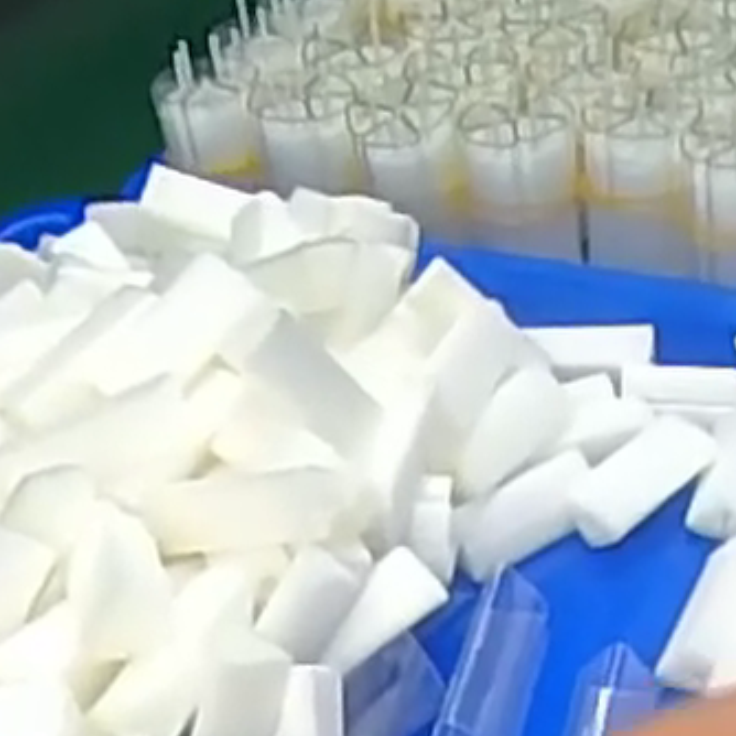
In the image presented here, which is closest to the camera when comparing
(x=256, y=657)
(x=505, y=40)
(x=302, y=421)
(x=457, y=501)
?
(x=256, y=657)

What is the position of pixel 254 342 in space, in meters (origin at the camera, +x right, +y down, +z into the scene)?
(-0.027, -0.006, 0.389)

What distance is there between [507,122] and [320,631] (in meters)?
0.231

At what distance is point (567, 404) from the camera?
45.9 cm

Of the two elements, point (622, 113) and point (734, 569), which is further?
point (622, 113)

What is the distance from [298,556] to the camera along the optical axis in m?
0.369

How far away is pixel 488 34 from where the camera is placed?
59.3cm

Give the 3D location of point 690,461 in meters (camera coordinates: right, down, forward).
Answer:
(0.090, 0.026, 0.446)

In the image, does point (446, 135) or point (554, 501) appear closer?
point (554, 501)

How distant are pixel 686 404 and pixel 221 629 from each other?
0.589 feet

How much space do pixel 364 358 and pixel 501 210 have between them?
11.3 centimetres

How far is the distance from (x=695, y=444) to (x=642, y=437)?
15 mm

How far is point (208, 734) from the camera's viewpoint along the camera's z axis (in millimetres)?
332

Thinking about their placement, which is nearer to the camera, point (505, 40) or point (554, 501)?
point (554, 501)

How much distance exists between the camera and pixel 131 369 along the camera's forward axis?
0.399 m

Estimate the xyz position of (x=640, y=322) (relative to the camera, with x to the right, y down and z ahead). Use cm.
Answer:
(8.4, -1.4, 49.2)

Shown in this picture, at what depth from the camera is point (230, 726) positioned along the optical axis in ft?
1.088

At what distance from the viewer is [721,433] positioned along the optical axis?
1.499ft

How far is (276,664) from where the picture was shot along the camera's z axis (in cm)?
33.5

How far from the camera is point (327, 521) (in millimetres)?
368

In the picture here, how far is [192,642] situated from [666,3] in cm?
36.0

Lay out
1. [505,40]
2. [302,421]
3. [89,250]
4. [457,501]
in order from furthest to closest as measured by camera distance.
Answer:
1. [505,40]
2. [89,250]
3. [457,501]
4. [302,421]

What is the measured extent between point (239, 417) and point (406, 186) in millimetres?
168
